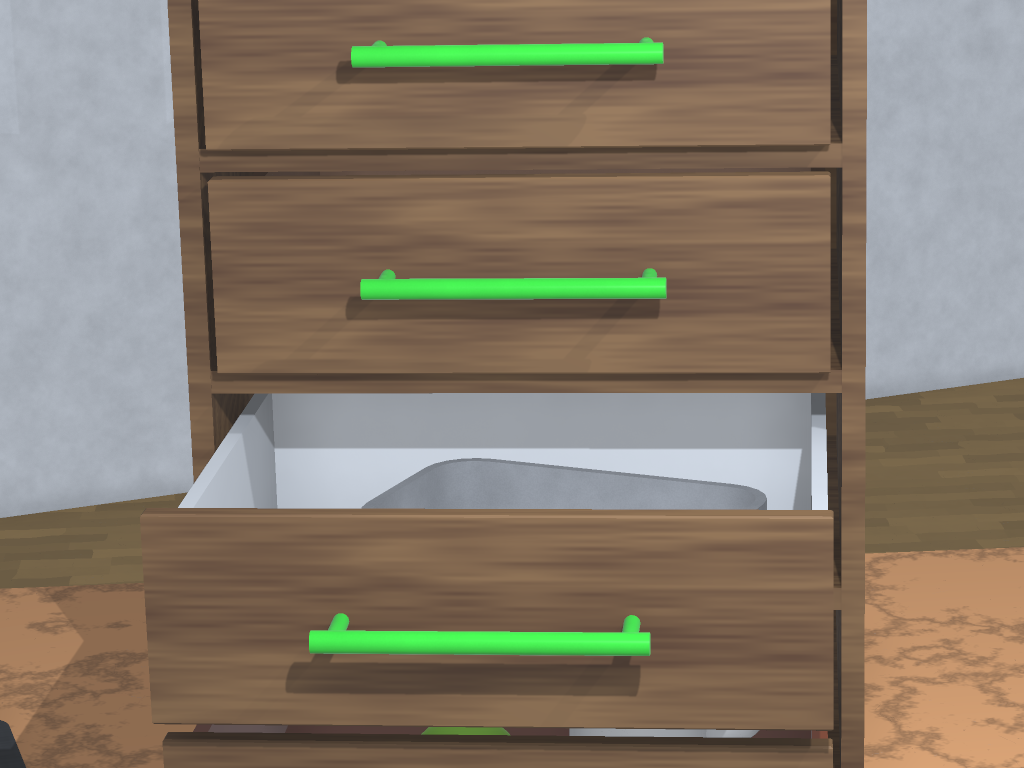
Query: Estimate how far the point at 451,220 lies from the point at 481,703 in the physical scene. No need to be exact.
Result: About 0.3 m.
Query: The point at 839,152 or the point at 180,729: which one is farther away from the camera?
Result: The point at 180,729.
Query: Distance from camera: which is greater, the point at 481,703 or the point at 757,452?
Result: The point at 757,452.
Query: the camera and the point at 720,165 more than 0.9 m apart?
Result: Yes.
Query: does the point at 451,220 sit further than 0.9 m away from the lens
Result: Yes.
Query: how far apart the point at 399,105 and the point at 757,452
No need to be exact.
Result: About 0.3 m.
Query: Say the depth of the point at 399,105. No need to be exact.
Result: About 1.6 m.
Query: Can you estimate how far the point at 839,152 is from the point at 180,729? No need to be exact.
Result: About 0.6 m.
